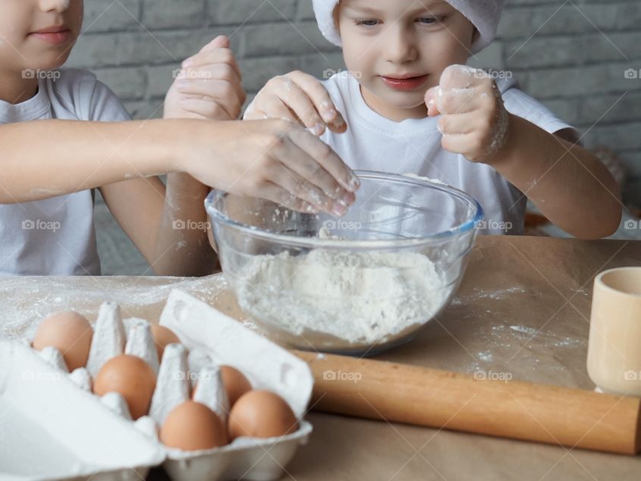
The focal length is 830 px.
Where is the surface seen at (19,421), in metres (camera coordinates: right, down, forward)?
(-0.25, 0.15, 0.70)

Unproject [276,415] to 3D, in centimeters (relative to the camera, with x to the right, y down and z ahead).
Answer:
(-3, 14, 65)

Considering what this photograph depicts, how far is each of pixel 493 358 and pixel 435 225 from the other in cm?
25

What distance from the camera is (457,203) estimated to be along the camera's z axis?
103 centimetres

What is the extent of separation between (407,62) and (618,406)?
71 cm

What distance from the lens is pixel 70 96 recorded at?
1488 mm

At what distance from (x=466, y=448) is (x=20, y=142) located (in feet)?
2.39

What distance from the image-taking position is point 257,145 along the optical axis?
90 centimetres

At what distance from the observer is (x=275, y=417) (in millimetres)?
652

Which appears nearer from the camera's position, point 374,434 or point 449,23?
point 374,434

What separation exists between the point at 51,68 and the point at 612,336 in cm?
96

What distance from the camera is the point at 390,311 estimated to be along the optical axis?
87 cm

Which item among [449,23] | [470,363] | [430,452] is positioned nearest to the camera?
[430,452]

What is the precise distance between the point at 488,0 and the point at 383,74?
19 centimetres

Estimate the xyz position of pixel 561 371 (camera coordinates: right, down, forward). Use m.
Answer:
(0.25, 0.14, 0.86)

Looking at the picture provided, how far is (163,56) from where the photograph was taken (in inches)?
102

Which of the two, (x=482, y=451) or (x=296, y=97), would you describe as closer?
(x=482, y=451)

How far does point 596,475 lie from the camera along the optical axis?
0.69 m

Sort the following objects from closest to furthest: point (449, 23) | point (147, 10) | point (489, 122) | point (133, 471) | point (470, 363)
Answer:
point (133, 471)
point (470, 363)
point (489, 122)
point (449, 23)
point (147, 10)

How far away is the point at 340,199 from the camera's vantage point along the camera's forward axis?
90 centimetres

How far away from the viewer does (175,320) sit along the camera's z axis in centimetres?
84

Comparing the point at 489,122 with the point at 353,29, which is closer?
the point at 489,122

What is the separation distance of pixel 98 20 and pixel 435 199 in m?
1.76
